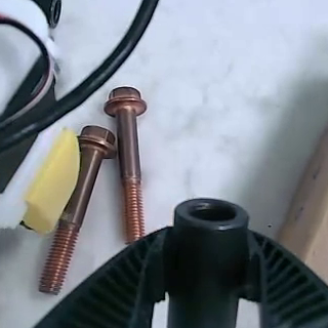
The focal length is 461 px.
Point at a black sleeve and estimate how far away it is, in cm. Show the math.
Position in the image: (206, 304)
Edges: (164, 272), (246, 278)
Span in the image = sqrt((246 - 164)**2 + (278 - 272)**2) = 82 px
Real span ~ 2.2 cm
Depth = focal length * real span / span in the image = 461 * 2.2 / 82 = 12.4 cm
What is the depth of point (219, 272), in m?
0.12
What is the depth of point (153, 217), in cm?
21.8
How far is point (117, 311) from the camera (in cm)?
9.5
